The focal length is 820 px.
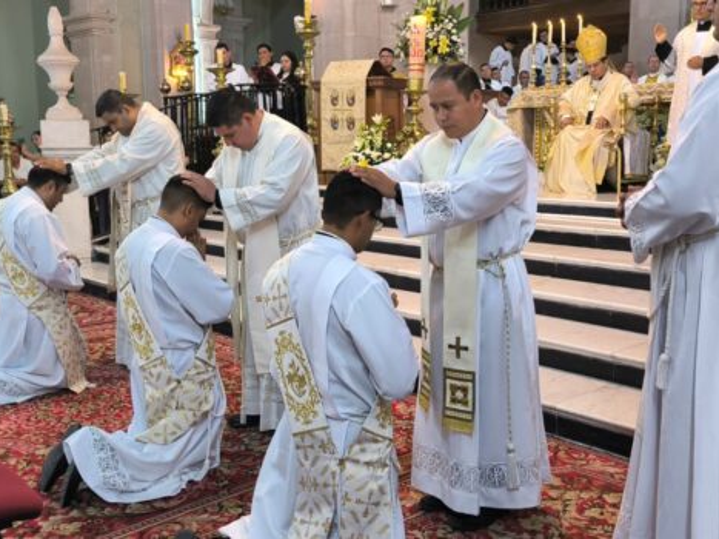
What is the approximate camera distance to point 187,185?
12.0 ft

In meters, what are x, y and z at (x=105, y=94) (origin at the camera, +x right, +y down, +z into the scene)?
(-1.72, -1.18, 5.55)

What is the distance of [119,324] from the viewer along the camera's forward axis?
225 inches

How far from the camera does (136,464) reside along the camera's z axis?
365 cm

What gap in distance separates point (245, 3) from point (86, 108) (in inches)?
247

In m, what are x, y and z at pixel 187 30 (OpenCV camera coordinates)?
(-2.12, -2.95, 10.08)

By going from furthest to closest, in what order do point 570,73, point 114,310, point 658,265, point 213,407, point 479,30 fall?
point 479,30, point 570,73, point 114,310, point 213,407, point 658,265

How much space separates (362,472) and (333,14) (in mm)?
11056

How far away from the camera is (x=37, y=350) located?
5.18 meters

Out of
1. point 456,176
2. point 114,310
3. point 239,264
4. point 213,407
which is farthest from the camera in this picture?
point 114,310

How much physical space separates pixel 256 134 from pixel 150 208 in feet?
5.70

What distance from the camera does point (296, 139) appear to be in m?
4.32

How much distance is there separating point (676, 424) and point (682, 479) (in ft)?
0.55

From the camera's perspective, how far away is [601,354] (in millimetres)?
4838

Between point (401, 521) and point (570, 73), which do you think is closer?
point (401, 521)

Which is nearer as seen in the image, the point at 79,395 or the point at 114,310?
the point at 79,395

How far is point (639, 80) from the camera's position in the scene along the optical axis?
10568 mm

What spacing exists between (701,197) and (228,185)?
2.89 metres

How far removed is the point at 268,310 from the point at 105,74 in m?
14.2

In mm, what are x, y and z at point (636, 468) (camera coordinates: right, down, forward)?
(905, 651, 2648)

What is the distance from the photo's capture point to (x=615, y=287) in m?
6.01

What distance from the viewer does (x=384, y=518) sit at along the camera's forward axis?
105 inches

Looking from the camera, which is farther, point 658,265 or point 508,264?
point 508,264
